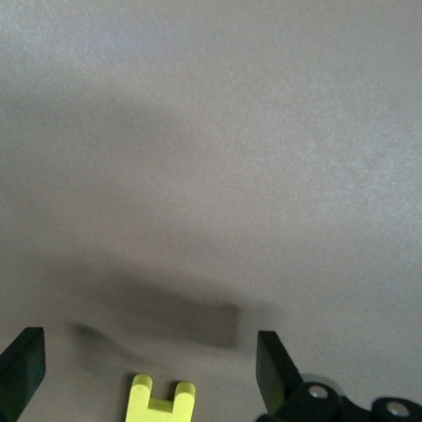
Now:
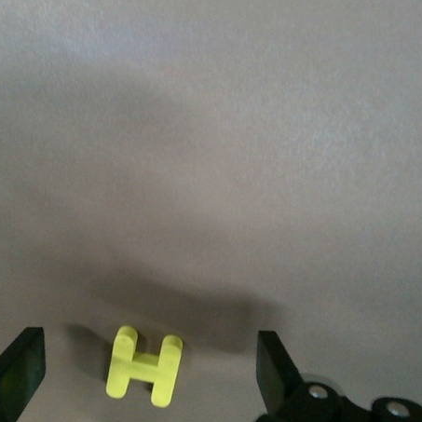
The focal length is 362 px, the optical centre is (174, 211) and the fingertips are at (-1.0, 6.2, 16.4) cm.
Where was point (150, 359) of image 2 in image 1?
[165, 405]
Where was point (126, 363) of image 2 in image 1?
[142, 411]
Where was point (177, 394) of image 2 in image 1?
out of view
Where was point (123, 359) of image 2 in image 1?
[139, 406]
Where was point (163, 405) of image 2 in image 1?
out of view
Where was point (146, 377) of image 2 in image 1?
out of view
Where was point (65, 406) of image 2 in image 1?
out of view
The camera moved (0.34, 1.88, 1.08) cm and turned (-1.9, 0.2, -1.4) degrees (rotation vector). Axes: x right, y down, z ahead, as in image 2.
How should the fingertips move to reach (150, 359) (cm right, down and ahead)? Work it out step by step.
In image 1: (165, 405)
Lens distortion: small
Without the rotation = (165, 405) rotated by (1.9, -0.2, 1.4) degrees = (159, 390)
Shift in y = 390 − 359 = 31 px
Pixels from centre = 390 − 211 = 179 px
Depth = (focal length × move down − pixels from centre × move ahead) ÷ shift = (362 × 1.88 − 179 × 1.08) ÷ 31 = (680.56 − 193.32) ÷ 31 = 487.24 ÷ 31 = 15.7 cm
Right of the camera = (x − centre x) × depth ÷ focal length = (150 − 174) × 15.7 ÷ 362 = -1.0 cm
Down from the camera = (y − centre y) × depth ÷ focal length = (359 − 211) × 15.7 ÷ 362 = 6.4 cm
Offset = (right, down, depth) − fingertips = (-1.0, 6.4, 15.7) − (-1.0, 6.2, 16.4) = (0.0, 0.2, -0.7) cm
If I closed now, would that point be between the fingertips? yes
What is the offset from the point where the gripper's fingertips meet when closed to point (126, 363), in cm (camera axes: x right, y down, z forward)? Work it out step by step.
In image 1: (142, 411)
Lens distortion: small
Without the rotation = (142, 411) rotated by (1.9, -0.2, 1.4) degrees = (137, 395)
Shift in y = 395 − 363 = 32 px
Pixels from centre = 395 − 211 = 184 px
Depth = (focal length × move down − pixels from centre × move ahead) ÷ shift = (362 × 1.88 − 184 × 1.08) ÷ 32 = (680.56 − 198.72) ÷ 32 = 481.84 ÷ 32 = 15.1 cm
Right of the camera = (x − centre x) × depth ÷ focal length = (126 − 174) × 15.1 ÷ 362 = -2.0 cm
Down from the camera = (y − centre y) × depth ÷ focal length = (363 − 211) × 15.1 ÷ 362 = 6.3 cm
Offset = (right, down, depth) − fingertips = (-2.0, 6.3, 15.1) − (-1.0, 6.2, 16.4) = (-1.0, 0.1, -1.3) cm
If I closed now, would that point be between the fingertips? yes
